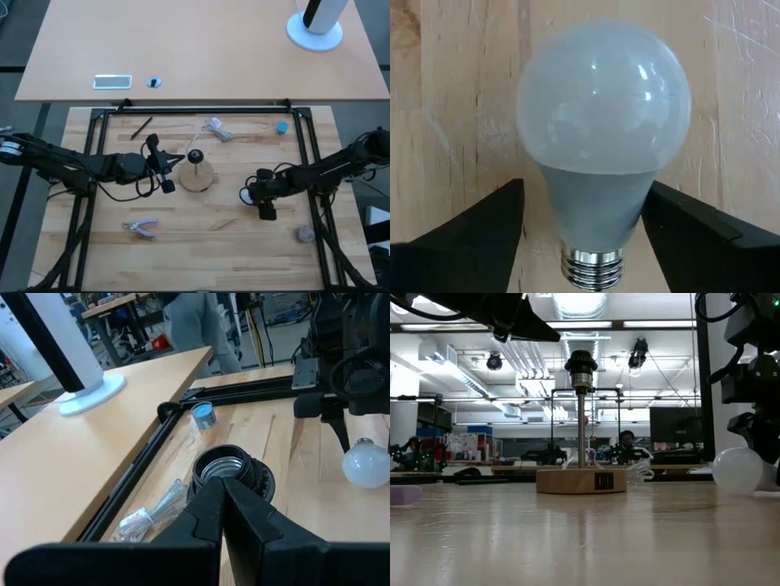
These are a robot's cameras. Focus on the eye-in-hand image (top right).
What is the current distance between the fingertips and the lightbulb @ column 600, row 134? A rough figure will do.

3 centimeters, roughly.

